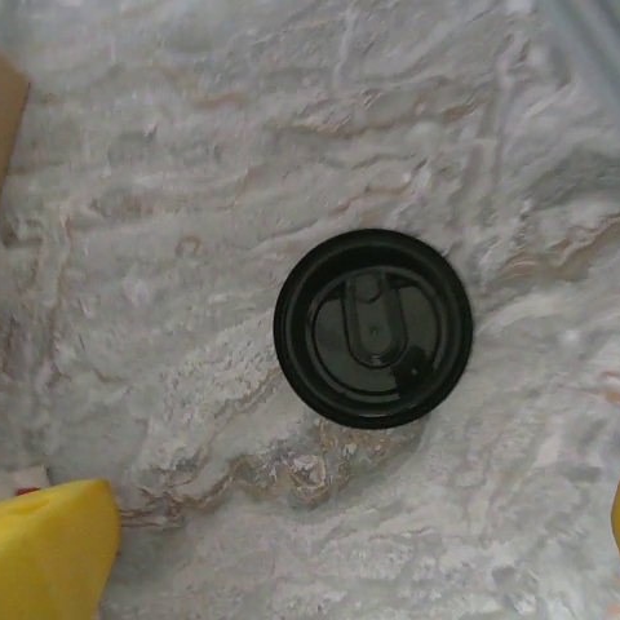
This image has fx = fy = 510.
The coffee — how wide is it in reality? about 8.9 centimetres
